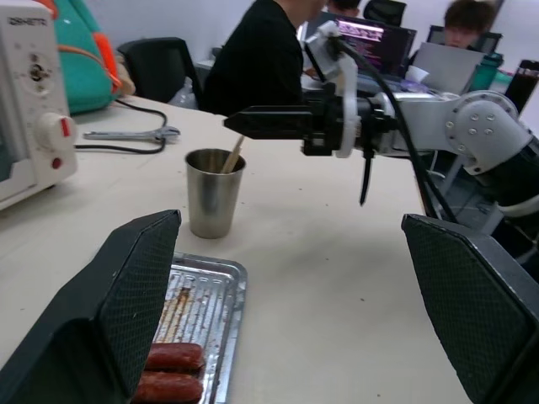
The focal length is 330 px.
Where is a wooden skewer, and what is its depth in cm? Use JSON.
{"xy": [232, 157], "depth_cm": 33.8}
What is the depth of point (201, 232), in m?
0.35
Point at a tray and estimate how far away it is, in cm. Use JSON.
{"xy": [205, 300], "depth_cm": 28.0}
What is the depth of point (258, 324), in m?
0.27
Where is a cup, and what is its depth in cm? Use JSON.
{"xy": [212, 191], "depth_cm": 32.1}
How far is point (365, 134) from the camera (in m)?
0.31
